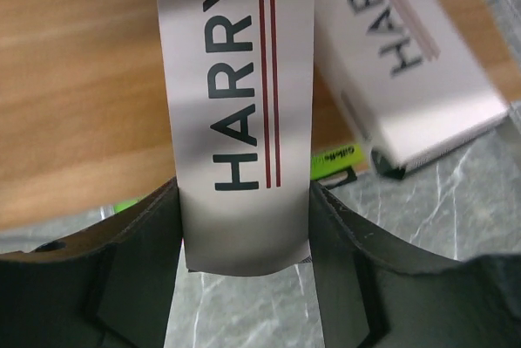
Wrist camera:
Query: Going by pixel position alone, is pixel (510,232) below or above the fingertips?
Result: below
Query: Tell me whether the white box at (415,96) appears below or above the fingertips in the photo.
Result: above
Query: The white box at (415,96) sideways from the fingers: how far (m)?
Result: right: 0.071 metres
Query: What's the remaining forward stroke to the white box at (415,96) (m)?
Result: 0.028 metres
